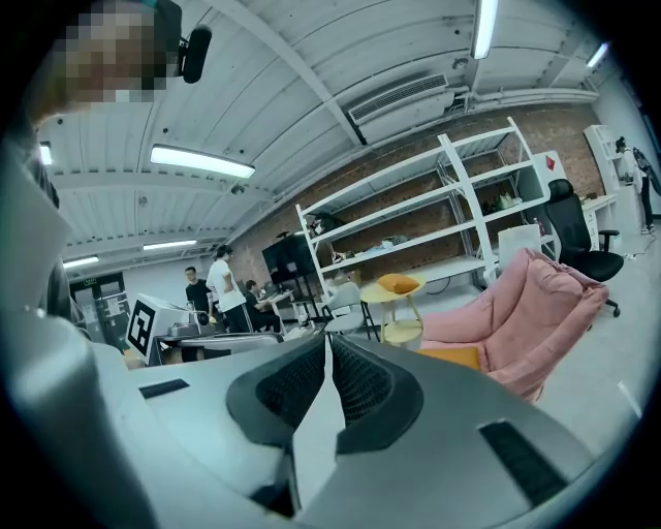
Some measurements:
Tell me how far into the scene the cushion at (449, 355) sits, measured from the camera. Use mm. 572 millimeters
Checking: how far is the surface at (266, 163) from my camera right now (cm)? 222.9 centimeters
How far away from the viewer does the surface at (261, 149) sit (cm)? 184.1 centimeters
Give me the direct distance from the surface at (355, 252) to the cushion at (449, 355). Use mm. 2090 millimeters
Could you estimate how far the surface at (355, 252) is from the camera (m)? 2.567 meters
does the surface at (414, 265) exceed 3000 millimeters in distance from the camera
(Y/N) N
